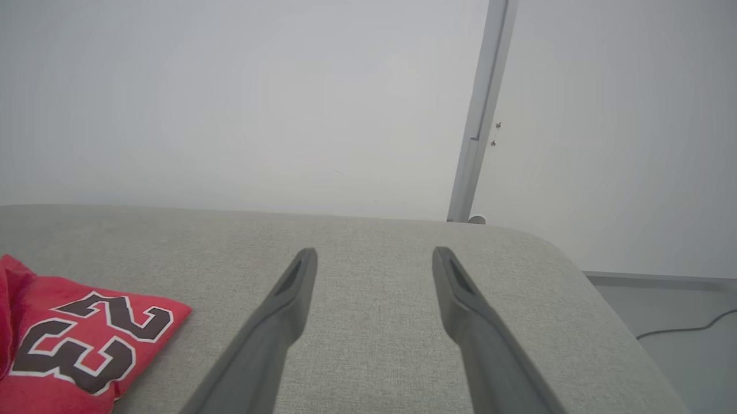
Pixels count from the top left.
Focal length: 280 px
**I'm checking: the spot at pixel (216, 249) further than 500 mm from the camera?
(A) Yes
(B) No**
(B) No

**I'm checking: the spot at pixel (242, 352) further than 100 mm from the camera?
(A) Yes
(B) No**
(B) No

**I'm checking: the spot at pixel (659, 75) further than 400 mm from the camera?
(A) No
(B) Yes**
(B) Yes

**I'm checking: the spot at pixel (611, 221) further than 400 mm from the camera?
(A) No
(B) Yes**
(B) Yes

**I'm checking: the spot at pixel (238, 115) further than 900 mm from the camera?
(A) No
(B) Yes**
(A) No

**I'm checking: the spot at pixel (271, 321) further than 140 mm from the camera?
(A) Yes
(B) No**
(B) No

